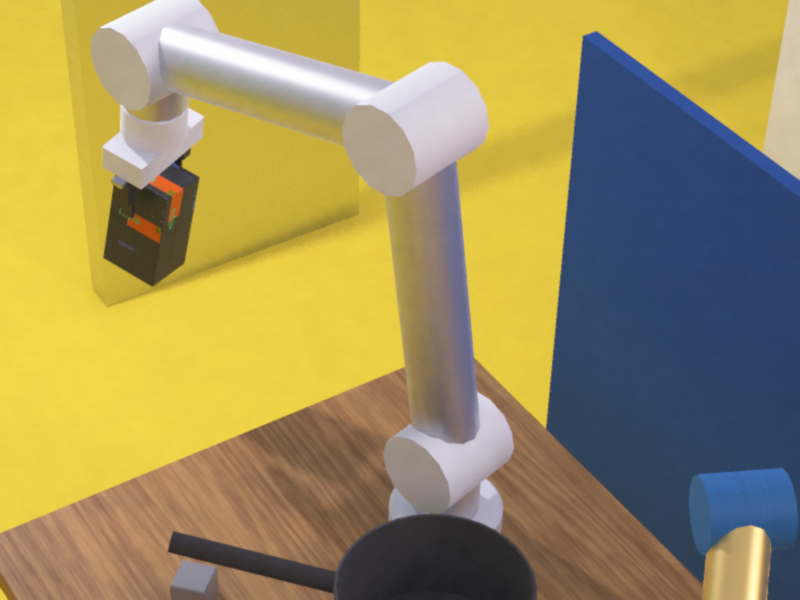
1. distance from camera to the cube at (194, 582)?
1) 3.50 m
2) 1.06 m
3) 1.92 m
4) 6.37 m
3
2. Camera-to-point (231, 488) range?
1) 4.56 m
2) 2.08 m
2
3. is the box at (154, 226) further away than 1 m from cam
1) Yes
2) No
1
